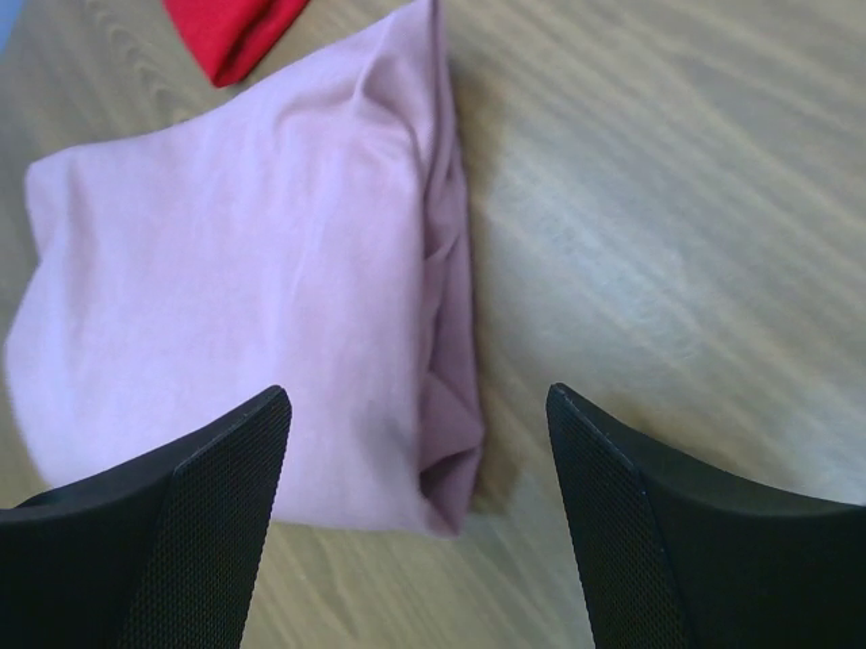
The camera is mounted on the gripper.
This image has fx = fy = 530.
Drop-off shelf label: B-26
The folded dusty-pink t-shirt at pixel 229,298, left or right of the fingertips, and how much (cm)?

9 cm to the left

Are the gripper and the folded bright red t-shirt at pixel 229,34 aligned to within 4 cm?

no

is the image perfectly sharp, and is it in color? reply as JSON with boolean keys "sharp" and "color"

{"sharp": false, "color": true}

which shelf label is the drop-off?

B-26

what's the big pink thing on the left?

folded cloth, probably a t-shirt

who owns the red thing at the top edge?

Can't tell who owns it from a photo.

